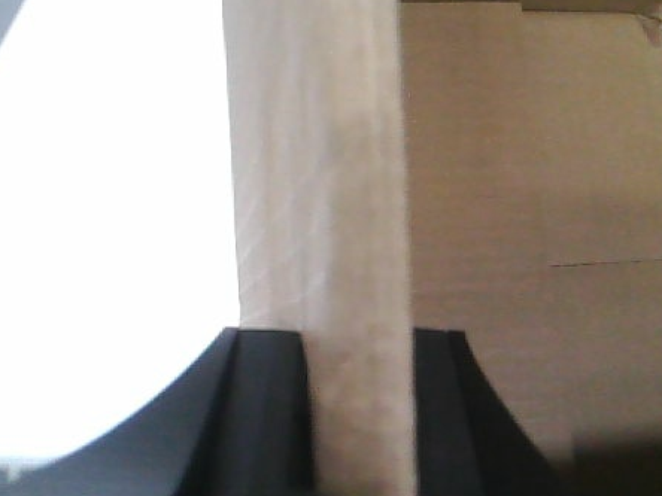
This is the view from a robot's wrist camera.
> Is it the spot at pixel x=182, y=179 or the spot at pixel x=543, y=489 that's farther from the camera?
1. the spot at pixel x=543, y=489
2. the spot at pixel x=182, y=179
2. the spot at pixel x=182, y=179
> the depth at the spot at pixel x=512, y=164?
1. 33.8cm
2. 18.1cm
1. 33.8cm
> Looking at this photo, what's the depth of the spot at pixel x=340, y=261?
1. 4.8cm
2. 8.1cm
2. 8.1cm
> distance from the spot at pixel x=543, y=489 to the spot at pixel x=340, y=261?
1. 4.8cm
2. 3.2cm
2. 3.2cm
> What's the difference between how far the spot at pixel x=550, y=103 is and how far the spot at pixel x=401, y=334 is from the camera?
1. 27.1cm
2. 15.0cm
1. 27.1cm
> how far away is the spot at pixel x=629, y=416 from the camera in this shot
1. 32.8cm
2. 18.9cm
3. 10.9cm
1. 32.8cm
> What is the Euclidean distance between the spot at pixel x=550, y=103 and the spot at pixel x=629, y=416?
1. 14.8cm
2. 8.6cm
1. 14.8cm
